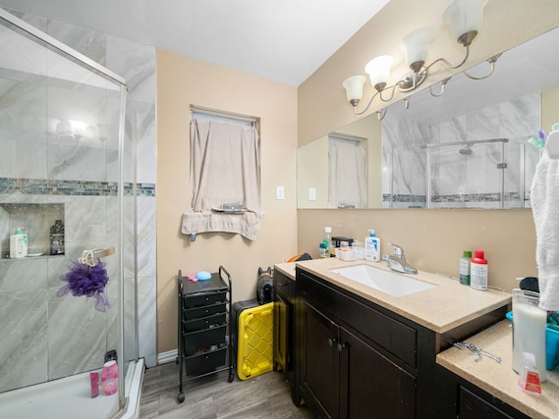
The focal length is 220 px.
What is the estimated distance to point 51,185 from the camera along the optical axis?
1.37 metres

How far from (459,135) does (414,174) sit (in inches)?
10.2

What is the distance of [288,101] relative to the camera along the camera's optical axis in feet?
7.24

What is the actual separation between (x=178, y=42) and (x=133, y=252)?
1.60 metres

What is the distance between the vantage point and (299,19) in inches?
57.0

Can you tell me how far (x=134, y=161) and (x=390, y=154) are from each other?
5.80 feet

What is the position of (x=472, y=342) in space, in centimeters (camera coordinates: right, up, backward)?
(59, -41, -70)

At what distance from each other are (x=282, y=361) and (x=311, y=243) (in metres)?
0.94

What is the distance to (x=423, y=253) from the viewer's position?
3.97 feet

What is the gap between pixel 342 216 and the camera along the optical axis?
1736mm

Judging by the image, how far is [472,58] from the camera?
1003 mm

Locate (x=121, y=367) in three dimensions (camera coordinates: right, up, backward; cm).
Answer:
(-95, -95, -131)

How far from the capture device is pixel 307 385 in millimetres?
1256

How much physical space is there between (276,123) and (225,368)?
2095 mm

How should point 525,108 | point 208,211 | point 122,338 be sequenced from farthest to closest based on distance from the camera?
point 208,211 → point 122,338 → point 525,108

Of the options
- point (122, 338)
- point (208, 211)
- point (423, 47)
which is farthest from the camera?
point (208, 211)

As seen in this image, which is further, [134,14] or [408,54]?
[134,14]

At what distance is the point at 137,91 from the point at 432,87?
1.93 m

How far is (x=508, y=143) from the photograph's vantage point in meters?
0.90

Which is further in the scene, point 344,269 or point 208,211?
point 208,211

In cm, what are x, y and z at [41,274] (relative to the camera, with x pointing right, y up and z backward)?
(-150, -41, -135)

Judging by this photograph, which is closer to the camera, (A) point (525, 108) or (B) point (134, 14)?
(A) point (525, 108)

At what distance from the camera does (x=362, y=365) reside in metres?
0.90
